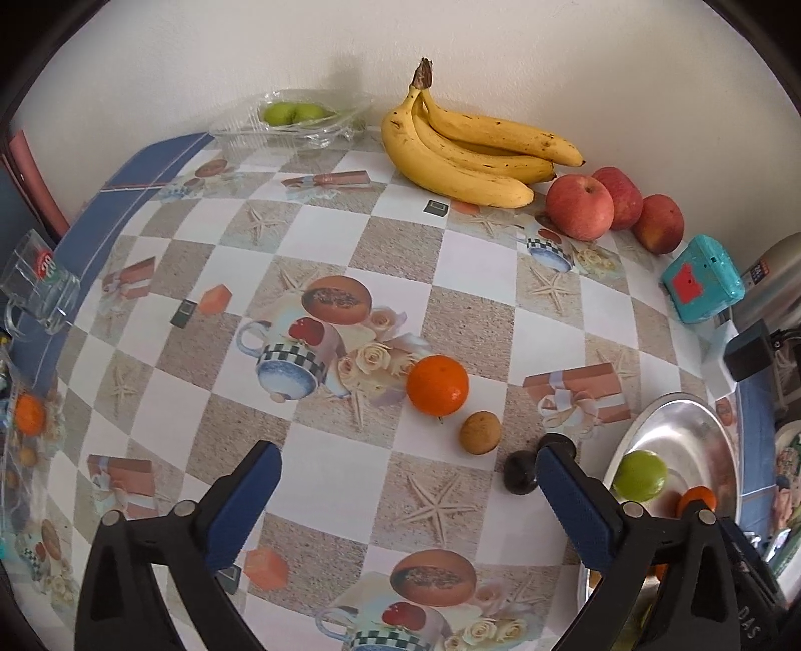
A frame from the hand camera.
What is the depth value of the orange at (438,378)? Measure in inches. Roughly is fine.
Looks like 7 in.

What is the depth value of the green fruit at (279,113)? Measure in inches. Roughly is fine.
Looks like 12 in.

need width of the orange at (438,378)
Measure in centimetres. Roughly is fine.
Best guess: 3 cm.

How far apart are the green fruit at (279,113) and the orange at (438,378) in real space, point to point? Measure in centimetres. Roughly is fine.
~40 cm

